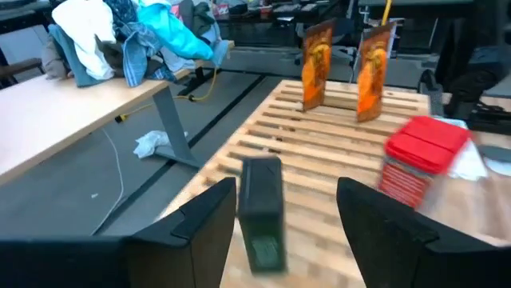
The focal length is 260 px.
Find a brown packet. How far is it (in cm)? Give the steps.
Location: (318, 33)
Edge pixels: (311, 108), (320, 23)
Span in the image = sqrt((320 - 311)**2 + (108 - 23)**2) = 85 px
Real span ~ 11.9 cm
Depth = focal length * real span / span in the image = 260 * 11.9 / 85 = 36.4 cm
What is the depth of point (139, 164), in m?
1.941
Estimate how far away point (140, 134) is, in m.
2.282
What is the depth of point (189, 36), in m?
1.170
